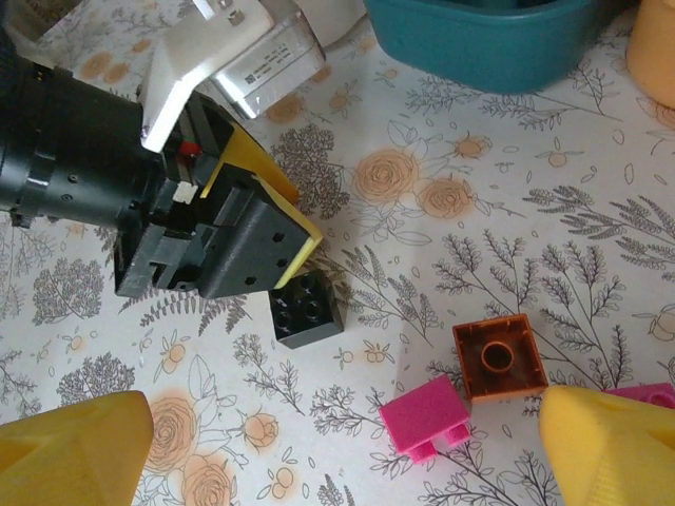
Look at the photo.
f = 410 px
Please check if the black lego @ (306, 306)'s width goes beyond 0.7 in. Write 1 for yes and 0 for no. 1
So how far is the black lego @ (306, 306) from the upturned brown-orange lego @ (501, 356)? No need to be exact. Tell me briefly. Roughly 4 in in a straight line.
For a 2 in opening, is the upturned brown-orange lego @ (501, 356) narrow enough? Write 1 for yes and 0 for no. 1
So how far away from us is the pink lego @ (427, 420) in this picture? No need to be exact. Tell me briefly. 6 in from the camera.
